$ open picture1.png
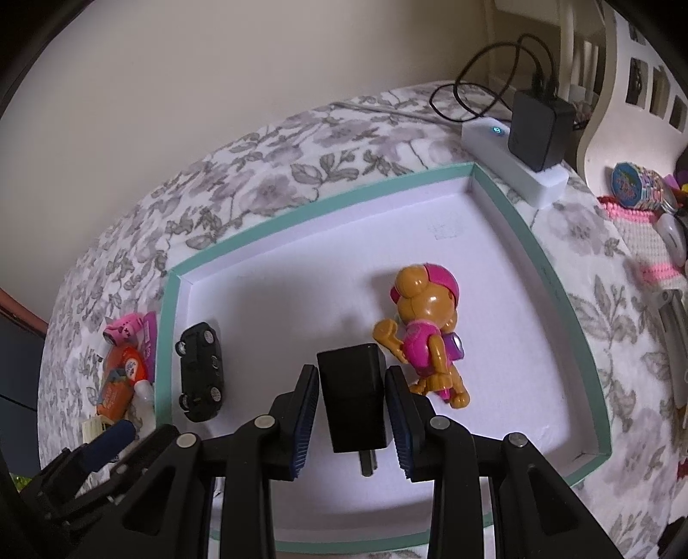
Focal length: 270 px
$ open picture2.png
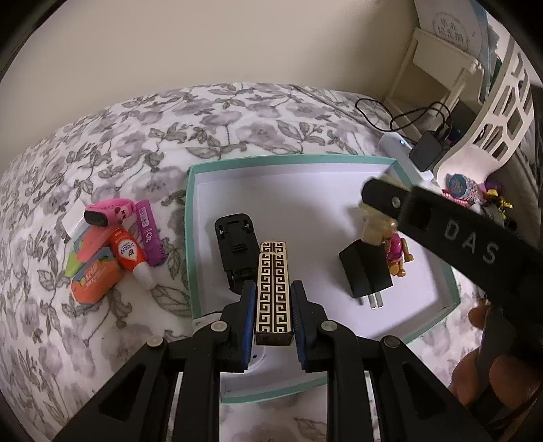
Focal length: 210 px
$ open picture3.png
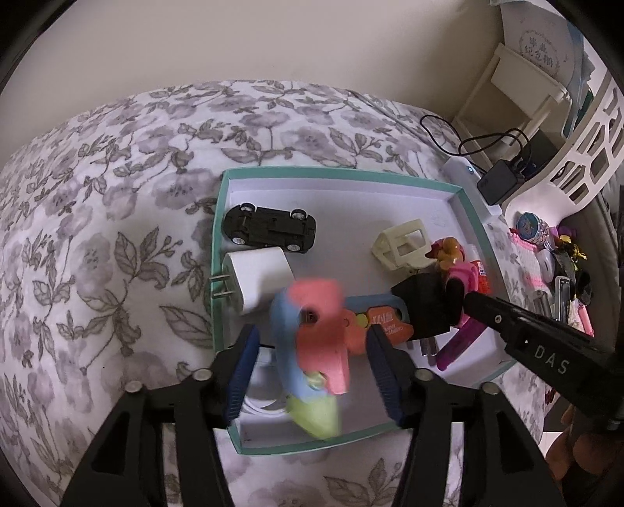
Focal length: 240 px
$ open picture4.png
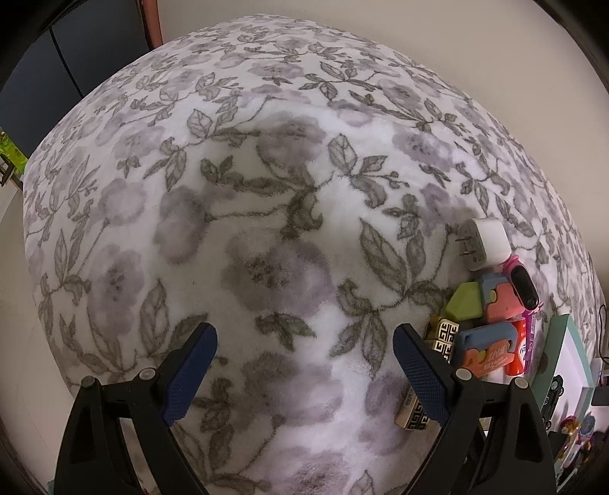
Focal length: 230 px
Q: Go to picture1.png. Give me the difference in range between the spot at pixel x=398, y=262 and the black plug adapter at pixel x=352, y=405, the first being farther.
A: Depth difference is 7.3 cm.
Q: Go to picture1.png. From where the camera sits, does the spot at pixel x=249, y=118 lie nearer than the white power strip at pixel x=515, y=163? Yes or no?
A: No
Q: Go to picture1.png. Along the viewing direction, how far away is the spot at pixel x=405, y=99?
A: Looks like 30.4 cm.
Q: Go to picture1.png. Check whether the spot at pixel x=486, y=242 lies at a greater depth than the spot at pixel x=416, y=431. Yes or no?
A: Yes
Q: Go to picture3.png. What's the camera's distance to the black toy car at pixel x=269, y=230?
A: Depth: 18.5 cm.
